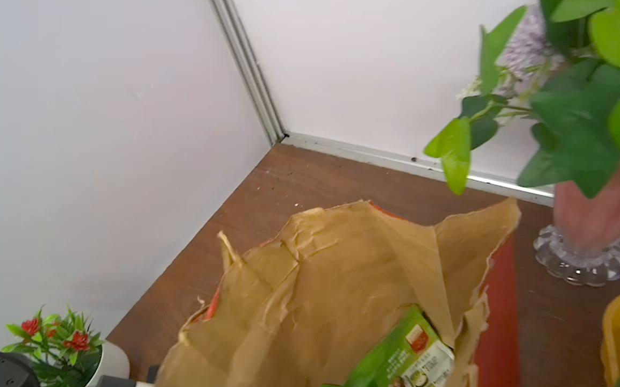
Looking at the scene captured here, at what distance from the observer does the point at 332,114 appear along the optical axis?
0.72m

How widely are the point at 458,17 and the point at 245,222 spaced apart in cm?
45.6

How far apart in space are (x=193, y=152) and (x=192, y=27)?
21.6 cm

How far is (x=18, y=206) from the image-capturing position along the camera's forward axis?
1.614 ft

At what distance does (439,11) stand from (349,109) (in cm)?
23.5

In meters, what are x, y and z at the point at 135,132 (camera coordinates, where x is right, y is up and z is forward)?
(-0.304, 0.099, 0.603)

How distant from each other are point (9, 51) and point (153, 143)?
0.782 feet

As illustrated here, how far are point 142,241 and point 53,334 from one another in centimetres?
24.2

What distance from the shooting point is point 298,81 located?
0.71 metres

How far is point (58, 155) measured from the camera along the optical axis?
517 mm

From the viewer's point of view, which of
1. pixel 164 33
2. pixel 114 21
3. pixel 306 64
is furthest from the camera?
pixel 306 64

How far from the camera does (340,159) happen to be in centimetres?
75.2

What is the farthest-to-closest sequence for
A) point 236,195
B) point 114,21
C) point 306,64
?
point 236,195
point 306,64
point 114,21

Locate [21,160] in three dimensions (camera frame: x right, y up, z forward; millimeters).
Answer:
(-416, 44, 481)

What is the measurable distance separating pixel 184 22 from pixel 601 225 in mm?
641

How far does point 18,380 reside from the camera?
246 mm

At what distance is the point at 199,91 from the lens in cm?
68.0

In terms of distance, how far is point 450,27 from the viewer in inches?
19.35

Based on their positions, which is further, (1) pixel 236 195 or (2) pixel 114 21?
(1) pixel 236 195

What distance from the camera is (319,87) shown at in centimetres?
69.1

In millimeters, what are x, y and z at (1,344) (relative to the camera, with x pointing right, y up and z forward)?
(-485, -222, 516)

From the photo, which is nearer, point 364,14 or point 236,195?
point 364,14

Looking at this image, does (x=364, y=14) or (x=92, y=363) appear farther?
(x=364, y=14)
